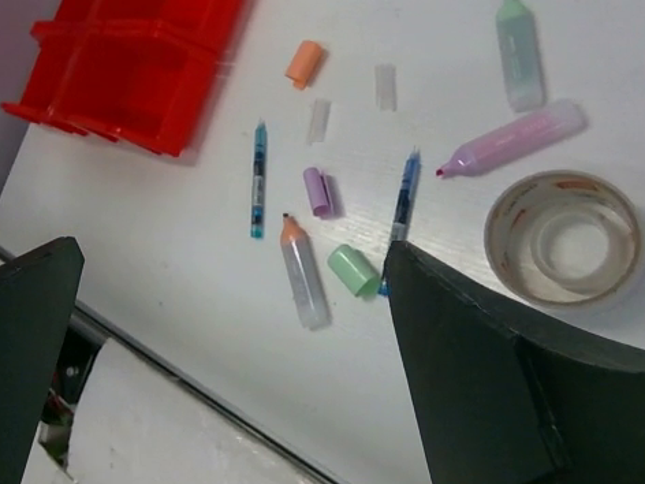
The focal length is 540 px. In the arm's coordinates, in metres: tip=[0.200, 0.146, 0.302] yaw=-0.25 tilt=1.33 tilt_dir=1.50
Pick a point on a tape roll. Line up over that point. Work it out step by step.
Tape roll: at (562, 230)
Where the gripper would land: (496, 342)
Error right in the picture ≈ 0.053 m
Error up in the picture ≈ 0.069 m
Picture right, in the arm's axes = (cos(yaw), sin(yaw)) = (cos(-0.25), sin(-0.25)) = (0.969, -0.247)
Picture up, in the arm's axes = (-sin(yaw), cos(yaw)) = (0.247, 0.969)
Move = error right × picture right + error up × picture up = 0.053 × (0.969, -0.247) + 0.069 × (0.247, 0.969) = (0.068, 0.054) m
Goal = tip + move = (0.200, 0.146) + (0.068, 0.054) = (0.268, 0.200) m
Length of the move = √(0.068² + 0.054²) = 0.087 m
Lined up already (within 0.02 m)? 0.087 ≥ 0.02, so no
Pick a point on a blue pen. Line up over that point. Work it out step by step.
Blue pen: at (413, 164)
Where the gripper would land: (496, 342)
Error right in the picture ≈ -0.039 m
Error up in the picture ≈ 0.142 m
Picture right, in the arm's axes = (cos(yaw), sin(yaw)) = (cos(-0.25), sin(-0.25)) = (0.969, -0.247)
Picture up, in the arm's axes = (-sin(yaw), cos(yaw)) = (0.247, 0.969)
Move = error right × picture right + error up × picture up = -0.039 × (0.969, -0.247) + 0.142 × (0.247, 0.969) = (-0.003, 0.147) m
Goal = tip + move = (0.200, 0.146) + (-0.003, 0.147) = (0.197, 0.293) m
Length of the move = √((-0.003)² + 0.147²) = 0.147 m
Lined up already (within 0.02 m)? 0.147 ≥ 0.02, so no
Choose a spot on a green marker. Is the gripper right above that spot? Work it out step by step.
Green marker: at (517, 29)
Where the gripper would land: (496, 342)
Error right in the picture ≈ 0.056 m
Error up in the picture ≈ 0.225 m
Picture right, in the arm's axes = (cos(yaw), sin(yaw)) = (cos(-0.25), sin(-0.25)) = (0.969, -0.247)
Picture up, in the arm's axes = (-sin(yaw), cos(yaw)) = (0.247, 0.969)
Move = error right × picture right + error up × picture up = 0.056 × (0.969, -0.247) + 0.225 × (0.247, 0.969) = (0.110, 0.204) m
Goal = tip + move = (0.200, 0.146) + (0.110, 0.204) = (0.310, 0.350) m
Length of the move = √(0.110² + 0.204²) = 0.232 m
Lined up (within 0.02 m)? 0.232 ≥ 0.02, so no
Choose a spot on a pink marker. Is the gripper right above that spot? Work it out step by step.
Pink marker: at (556, 121)
Where the gripper would land: (496, 342)
Error right in the picture ≈ 0.066 m
Error up in the picture ≈ 0.144 m
Picture right, in the arm's axes = (cos(yaw), sin(yaw)) = (cos(-0.25), sin(-0.25)) = (0.969, -0.247)
Picture up, in the arm's axes = (-sin(yaw), cos(yaw)) = (0.247, 0.969)
Move = error right × picture right + error up × picture up = 0.066 × (0.969, -0.247) + 0.144 × (0.247, 0.969) = (0.100, 0.123) m
Goal = tip + move = (0.200, 0.146) + (0.100, 0.123) = (0.300, 0.269) m
Length of the move = √(0.100² + 0.123²) = 0.159 m
Lined up (within 0.02 m)? 0.159 ≥ 0.02, so no
